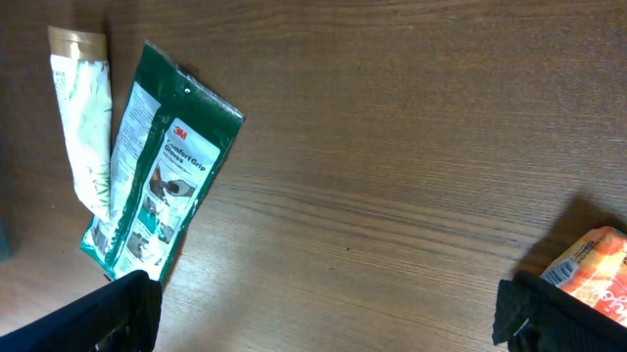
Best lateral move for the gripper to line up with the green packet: left.
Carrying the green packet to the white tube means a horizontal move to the left in the frame.
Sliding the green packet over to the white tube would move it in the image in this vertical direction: up.
